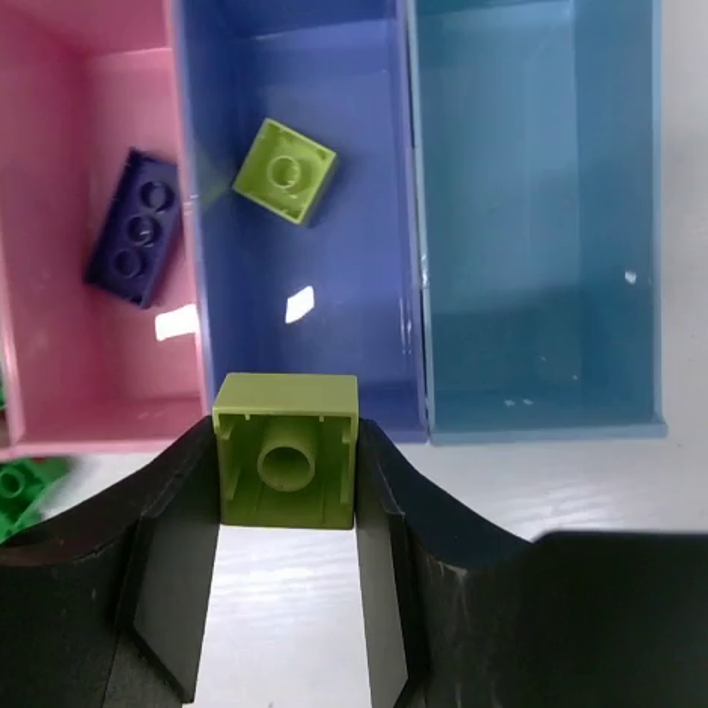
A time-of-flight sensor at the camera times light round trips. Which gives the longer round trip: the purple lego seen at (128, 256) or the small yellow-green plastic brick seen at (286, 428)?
The purple lego
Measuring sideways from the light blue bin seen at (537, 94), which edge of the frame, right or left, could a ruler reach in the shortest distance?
Right
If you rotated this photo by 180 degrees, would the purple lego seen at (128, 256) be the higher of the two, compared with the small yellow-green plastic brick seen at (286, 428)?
No
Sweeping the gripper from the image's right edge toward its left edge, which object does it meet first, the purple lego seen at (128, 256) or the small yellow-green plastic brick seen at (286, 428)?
The small yellow-green plastic brick
